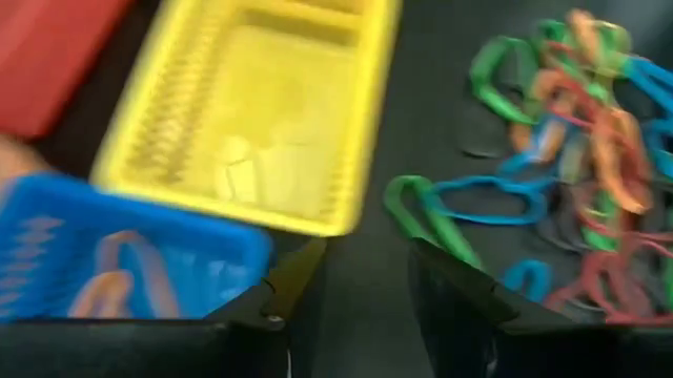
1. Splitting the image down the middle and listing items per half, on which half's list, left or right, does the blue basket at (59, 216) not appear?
right
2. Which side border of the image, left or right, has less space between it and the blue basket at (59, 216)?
left
